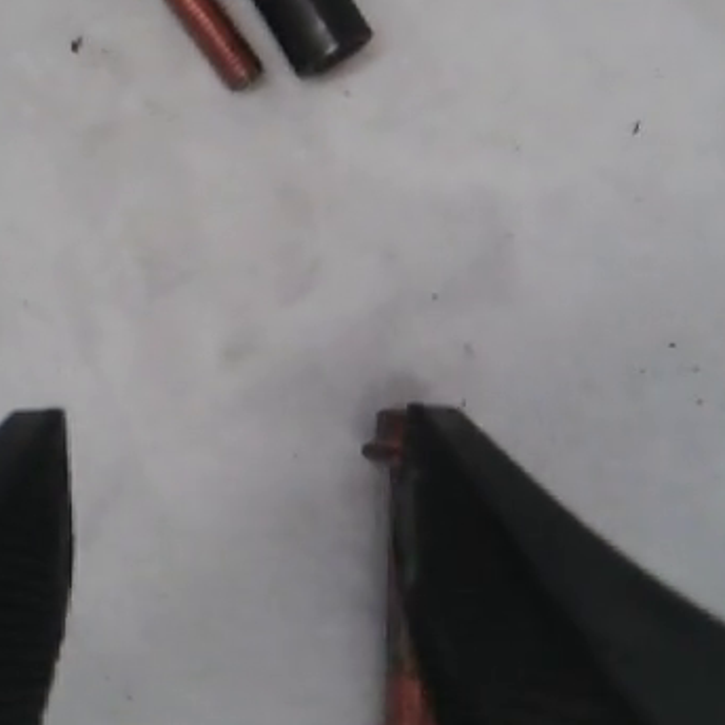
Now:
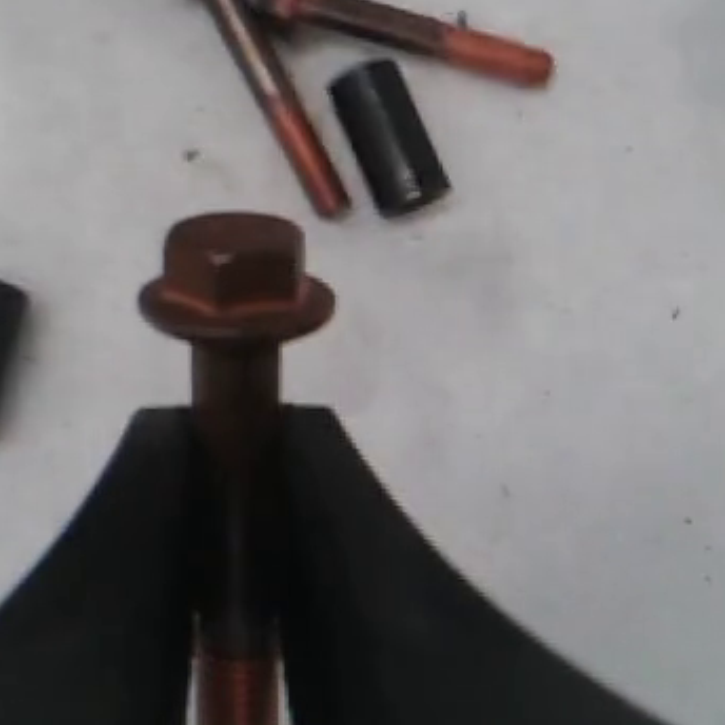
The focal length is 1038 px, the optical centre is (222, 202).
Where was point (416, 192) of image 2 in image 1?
[334, 45]
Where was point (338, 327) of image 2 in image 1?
[267, 208]
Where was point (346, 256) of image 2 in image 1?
[266, 129]
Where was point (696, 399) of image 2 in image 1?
[667, 217]
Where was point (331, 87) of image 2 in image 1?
out of view
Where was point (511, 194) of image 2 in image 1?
[440, 29]
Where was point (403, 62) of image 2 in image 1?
out of view
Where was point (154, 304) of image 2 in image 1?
moved
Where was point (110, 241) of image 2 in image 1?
[2, 157]
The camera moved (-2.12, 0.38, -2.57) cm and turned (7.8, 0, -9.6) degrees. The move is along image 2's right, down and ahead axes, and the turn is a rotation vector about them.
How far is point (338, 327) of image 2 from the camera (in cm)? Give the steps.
Same point in image 1: (267, 208)
Lens distortion: small
Corrected for the turn = (267, 208) rotated by (-7.8, 0, 9.6) degrees = (254, 357)
Shift in x = 254 - 338 = -84 px
Pixels from centre = 254 - 222 = 32 px
Depth = (focal length * move right - pixels from centre * move ahead) / shift = (1038 * (-2.12) - 32 * (-2.57)) / (-84) = (-2200.56 - (-82.24)) / (-84) = -2118.32 / (-84) = 25.2 cm
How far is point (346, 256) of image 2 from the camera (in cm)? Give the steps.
Same point in image 1: (266, 129)
Lens distortion: small
Corrected for the turn = (266, 129) rotated by (-7.8, 0, 9.6) degrees = (266, 278)
Shift in x = 266 - 346 = -80 px
Pixels from centre = 266 - 222 = 44 px
Depth = (focal length * move right - pixels from centre * move ahead) / shift = (1038 * (-2.12) - 44 * (-2.57)) / (-80) = (-2200.56 - (-113.08)) / (-80) = -2087.48 / (-80) = 26.1 cm
